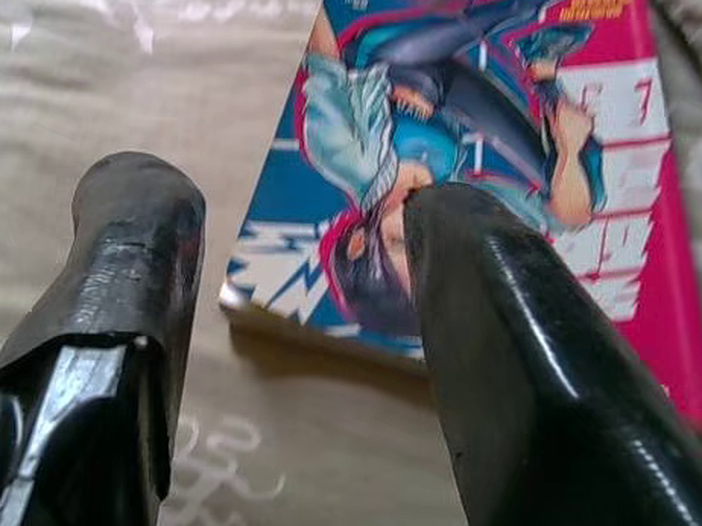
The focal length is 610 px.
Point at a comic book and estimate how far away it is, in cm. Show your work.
Position in the image: (502, 158)
Edge pixels: (276, 129), (682, 212)
Apparent span = √((682 - 276)² + (212 - 129)²) = 414 px
True span ≈ 14.7 cm
Depth = focal length · true span / apparent span = 610 · 14.7 / 414 = 21.7 cm
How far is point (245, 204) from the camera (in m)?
0.21
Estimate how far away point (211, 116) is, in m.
0.24
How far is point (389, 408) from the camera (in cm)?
17.2
